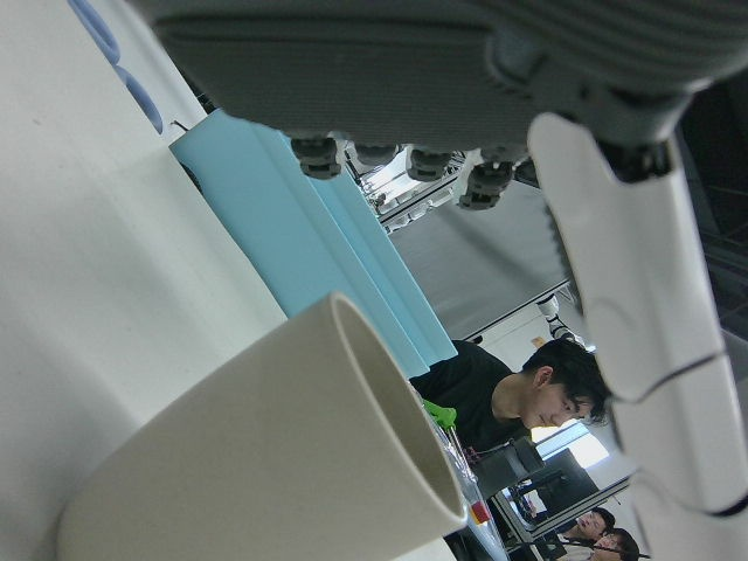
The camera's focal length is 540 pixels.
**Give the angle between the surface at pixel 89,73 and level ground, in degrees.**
~0 degrees

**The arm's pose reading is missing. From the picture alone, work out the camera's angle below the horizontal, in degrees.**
~5 degrees

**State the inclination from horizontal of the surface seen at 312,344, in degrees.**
~85 degrees

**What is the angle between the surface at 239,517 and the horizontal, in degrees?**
~85 degrees

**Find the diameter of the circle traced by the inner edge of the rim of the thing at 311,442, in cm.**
~7 cm

